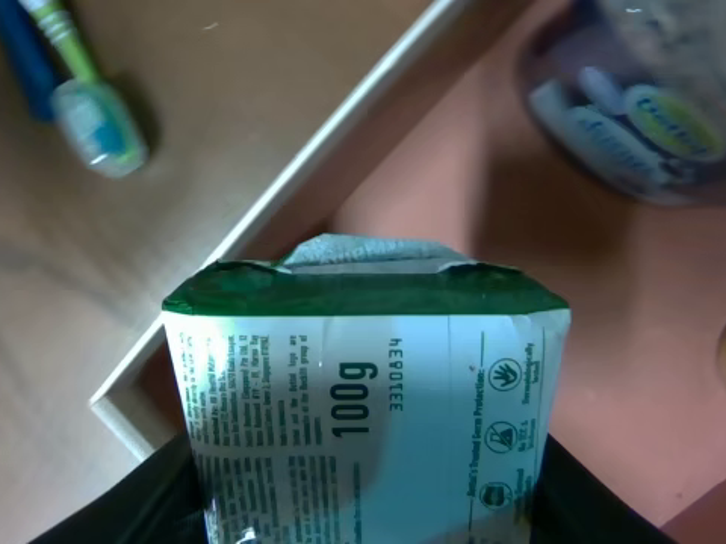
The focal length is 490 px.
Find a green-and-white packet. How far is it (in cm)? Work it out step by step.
Location: (369, 349)
Opposite edges: (179, 389), (554, 389)
Apparent size = 554 - 179 = 375 px
Real size ≈ 5.1 cm
Depth = focal length · real size / apparent size = 490 · 5.1 / 375 = 6.7 cm
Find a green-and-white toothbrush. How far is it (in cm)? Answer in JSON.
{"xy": [97, 123], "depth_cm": 19.0}
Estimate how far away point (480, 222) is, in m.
0.194
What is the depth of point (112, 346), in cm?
22.5
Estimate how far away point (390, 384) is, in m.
0.066
